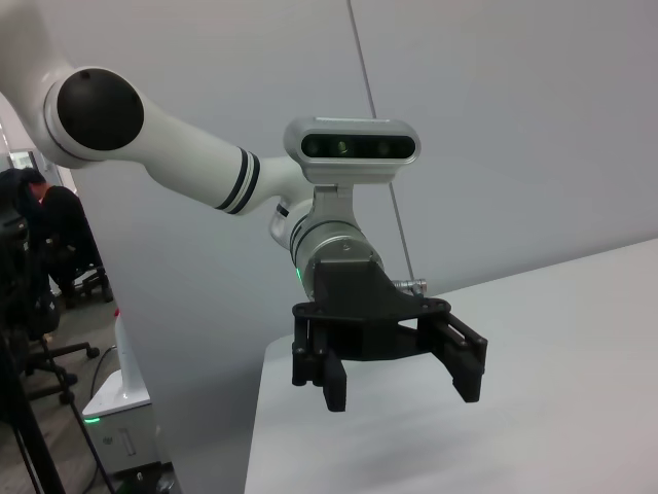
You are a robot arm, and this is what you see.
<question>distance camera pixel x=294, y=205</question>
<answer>Close to 58 cm.</answer>
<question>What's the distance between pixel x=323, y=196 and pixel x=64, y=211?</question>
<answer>Roughly 257 cm.</answer>
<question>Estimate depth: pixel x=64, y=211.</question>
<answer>277 cm or so.</answer>
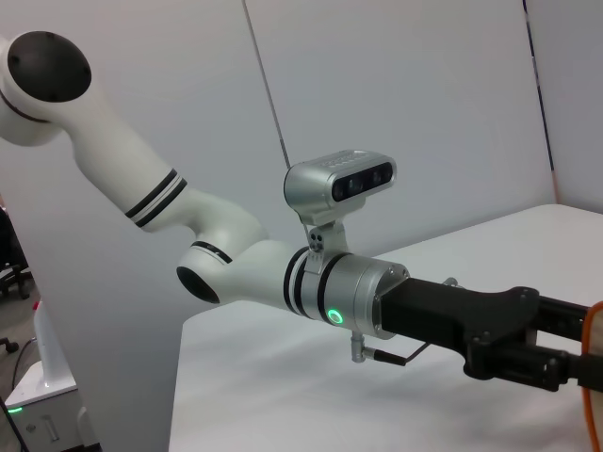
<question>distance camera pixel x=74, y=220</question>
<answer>Close to 87 cm.</answer>
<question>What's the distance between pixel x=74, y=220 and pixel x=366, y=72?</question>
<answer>Roughly 51 cm.</answer>
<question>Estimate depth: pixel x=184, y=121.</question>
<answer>87 cm or so.</answer>
